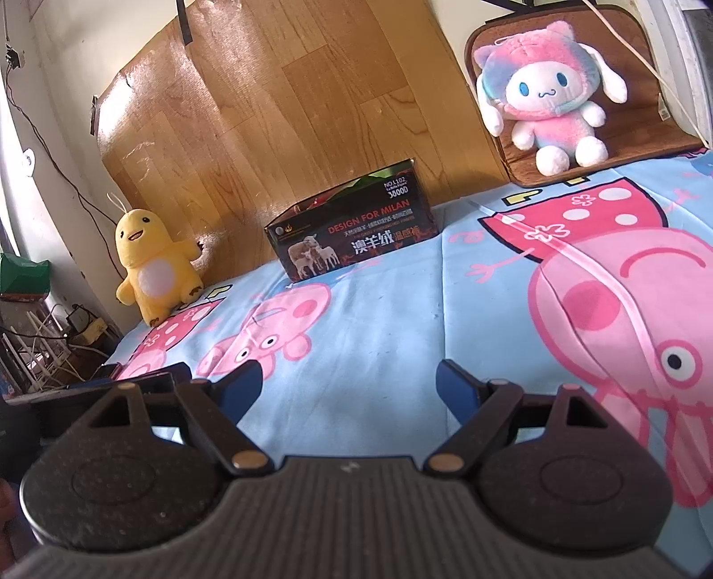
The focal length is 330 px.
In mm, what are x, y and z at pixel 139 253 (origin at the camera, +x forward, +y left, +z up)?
(501, 371, 61)

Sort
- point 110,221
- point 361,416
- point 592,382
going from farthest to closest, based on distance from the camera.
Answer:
point 110,221
point 361,416
point 592,382

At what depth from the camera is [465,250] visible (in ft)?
0.992

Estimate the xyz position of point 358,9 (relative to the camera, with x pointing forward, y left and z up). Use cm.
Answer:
(37.4, -1.3, 42.4)

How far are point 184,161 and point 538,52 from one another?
0.630 m

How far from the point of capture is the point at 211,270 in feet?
2.124

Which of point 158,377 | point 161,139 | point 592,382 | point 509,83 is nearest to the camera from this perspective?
point 592,382

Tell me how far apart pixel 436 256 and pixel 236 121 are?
43.5 cm

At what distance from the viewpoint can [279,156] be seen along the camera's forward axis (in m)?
0.542

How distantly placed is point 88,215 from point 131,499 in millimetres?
899

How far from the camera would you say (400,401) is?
186 mm

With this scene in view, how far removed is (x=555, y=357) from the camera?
15.6 cm

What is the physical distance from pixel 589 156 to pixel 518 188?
4.48 inches

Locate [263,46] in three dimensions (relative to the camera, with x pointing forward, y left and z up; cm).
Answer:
(43.0, 14.2, 39.8)

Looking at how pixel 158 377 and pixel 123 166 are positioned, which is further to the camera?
pixel 123 166

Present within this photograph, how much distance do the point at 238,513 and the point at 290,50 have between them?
575mm

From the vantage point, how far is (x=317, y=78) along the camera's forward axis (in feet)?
1.484

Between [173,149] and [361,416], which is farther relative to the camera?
[173,149]

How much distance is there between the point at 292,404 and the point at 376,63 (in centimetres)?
47.8

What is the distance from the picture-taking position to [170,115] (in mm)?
517

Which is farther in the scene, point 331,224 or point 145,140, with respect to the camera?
point 145,140

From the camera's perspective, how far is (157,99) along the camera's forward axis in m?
0.500

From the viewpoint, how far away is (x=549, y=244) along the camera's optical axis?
24.3cm
